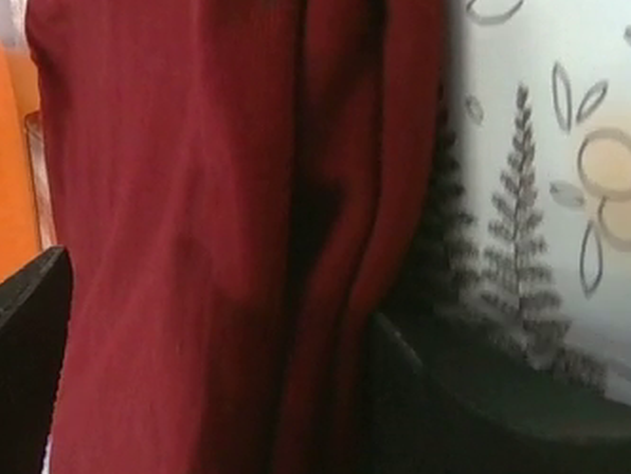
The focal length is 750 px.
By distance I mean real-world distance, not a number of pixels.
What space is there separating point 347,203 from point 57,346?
61mm

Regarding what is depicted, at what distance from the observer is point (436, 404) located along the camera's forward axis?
0.085m

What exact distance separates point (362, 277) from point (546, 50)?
0.044 m

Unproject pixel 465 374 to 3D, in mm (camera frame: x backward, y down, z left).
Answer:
(-91, 16, -17)

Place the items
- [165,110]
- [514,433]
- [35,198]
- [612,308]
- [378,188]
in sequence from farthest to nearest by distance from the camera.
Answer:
[35,198] → [165,110] → [378,188] → [612,308] → [514,433]

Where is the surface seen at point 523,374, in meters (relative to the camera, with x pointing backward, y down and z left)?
(-0.092, 0.016, -0.024)

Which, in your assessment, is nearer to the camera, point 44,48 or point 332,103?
point 332,103

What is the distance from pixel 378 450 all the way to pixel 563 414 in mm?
40

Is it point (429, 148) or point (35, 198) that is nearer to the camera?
point (429, 148)

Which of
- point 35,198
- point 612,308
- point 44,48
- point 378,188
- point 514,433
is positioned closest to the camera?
point 514,433

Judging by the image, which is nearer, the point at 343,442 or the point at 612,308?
the point at 612,308

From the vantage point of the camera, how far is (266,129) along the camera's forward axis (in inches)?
4.62

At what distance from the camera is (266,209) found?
12.0 cm

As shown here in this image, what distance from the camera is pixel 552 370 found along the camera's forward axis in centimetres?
10.5

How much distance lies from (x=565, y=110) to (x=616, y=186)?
0.43 inches

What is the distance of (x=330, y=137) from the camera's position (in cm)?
11.8

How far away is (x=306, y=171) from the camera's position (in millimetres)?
121

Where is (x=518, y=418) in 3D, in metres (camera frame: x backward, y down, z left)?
(-0.075, 0.017, -0.019)

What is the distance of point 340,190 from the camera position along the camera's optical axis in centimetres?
11.9

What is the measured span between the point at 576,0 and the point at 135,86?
0.134 m

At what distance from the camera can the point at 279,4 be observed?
11.5cm

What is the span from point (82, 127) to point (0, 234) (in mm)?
321

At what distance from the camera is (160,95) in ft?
0.600
